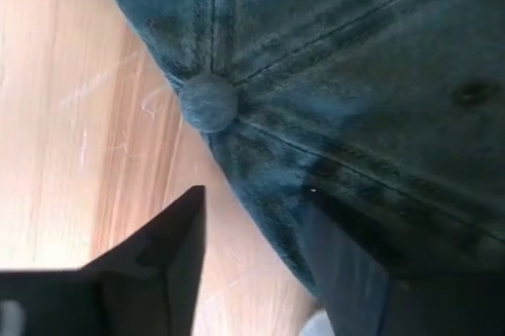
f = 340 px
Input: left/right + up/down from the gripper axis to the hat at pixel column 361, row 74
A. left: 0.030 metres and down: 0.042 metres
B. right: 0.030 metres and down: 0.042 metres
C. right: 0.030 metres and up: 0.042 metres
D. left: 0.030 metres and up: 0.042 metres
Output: C
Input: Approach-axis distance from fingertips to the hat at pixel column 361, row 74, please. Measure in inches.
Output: 0.2 inches
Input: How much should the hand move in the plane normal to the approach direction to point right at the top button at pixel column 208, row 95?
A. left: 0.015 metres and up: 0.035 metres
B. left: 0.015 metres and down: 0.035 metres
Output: A
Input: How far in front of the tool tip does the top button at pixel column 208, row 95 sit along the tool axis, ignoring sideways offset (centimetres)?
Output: 0.5 centimetres
